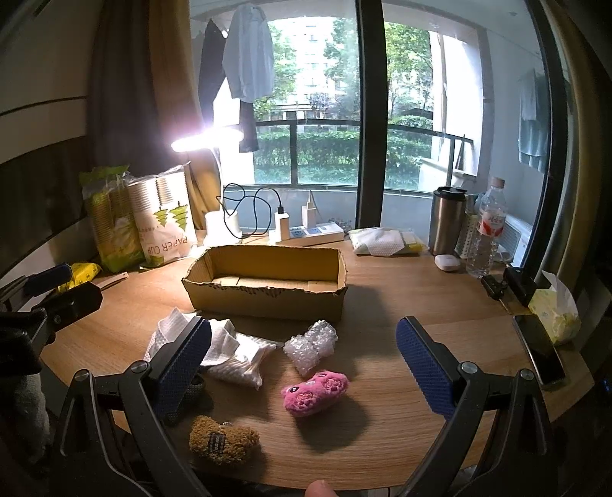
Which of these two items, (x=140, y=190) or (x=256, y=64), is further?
(x=256, y=64)

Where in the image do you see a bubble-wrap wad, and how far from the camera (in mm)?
(312, 346), 284 mm

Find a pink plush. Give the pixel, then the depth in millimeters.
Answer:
(316,392), 218 millimeters

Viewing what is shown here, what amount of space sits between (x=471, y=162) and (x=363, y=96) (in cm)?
188.9

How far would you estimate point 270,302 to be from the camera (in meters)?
0.346

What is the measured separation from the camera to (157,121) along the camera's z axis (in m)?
0.477

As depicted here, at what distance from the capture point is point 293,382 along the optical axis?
0.267 m

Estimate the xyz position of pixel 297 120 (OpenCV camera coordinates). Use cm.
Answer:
(-1.7, -39.8, 65.0)

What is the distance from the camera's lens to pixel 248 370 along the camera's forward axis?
0.818 feet

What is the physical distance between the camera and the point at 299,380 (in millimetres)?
269

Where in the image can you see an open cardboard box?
[268,285]

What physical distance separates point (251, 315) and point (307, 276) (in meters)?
0.141

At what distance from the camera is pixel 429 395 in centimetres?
6.9

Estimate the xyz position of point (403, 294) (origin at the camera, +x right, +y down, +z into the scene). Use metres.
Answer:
(0.192, 0.086, 0.414)

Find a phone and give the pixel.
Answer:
(539,354)

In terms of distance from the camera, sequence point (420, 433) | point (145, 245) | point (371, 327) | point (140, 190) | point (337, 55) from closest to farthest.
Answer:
point (420, 433) < point (371, 327) < point (140, 190) < point (145, 245) < point (337, 55)

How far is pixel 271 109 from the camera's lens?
0.638 m

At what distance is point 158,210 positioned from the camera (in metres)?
0.459

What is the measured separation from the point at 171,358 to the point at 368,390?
0.258m

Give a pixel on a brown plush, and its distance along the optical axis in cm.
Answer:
[224,440], 16.7 cm

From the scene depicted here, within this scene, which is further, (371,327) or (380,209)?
(380,209)

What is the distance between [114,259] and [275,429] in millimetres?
535
